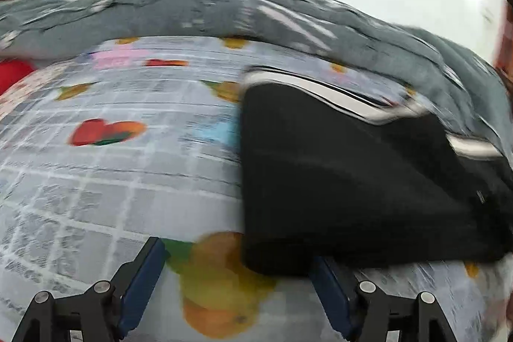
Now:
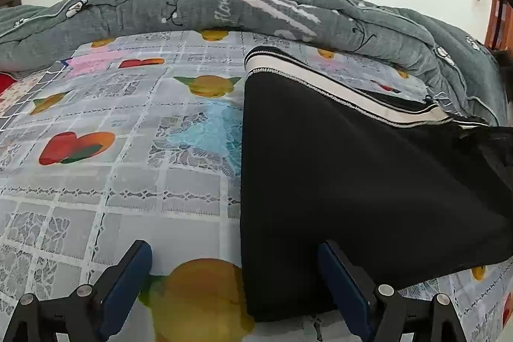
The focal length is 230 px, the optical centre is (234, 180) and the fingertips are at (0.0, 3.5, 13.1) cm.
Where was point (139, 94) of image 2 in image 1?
[167, 92]
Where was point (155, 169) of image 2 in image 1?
[186, 156]
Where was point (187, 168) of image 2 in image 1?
[214, 159]
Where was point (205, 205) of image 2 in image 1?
[231, 189]
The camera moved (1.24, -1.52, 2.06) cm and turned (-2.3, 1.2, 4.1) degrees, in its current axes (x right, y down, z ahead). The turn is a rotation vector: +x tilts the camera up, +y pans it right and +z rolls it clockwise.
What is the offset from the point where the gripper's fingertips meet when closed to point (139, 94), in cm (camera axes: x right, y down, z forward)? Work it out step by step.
In image 1: (167, 92)
Lens distortion: too large to triangulate
Depth ≈ 23.6 cm
Right of the camera ≈ -11.0 cm
Down from the camera ≈ -10.0 cm
Offset = (right, down, depth) - fingertips = (-11.0, -10.0, 23.6) - (0.0, 3.5, 13.1) = (-11.0, -13.5, 10.5) cm
Would the fingertips close on that exact spot? no
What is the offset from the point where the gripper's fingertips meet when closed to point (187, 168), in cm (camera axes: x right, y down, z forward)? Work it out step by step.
In image 1: (214, 159)
Lens distortion: too large to triangulate
Depth ≈ 15.7 cm
Right of the camera = (x - centre x) · depth / focal length = (187 - 234) · 15.7 / 230 = -3.2 cm
Down from the camera = (y - centre y) · depth / focal length = (168 - 180) · 15.7 / 230 = -0.8 cm
Offset = (right, down, depth) - fingertips = (-3.2, -0.8, 15.7) - (0.0, 3.5, 13.1) = (-3.2, -4.3, 2.6) cm
Would the fingertips close on that exact spot? no
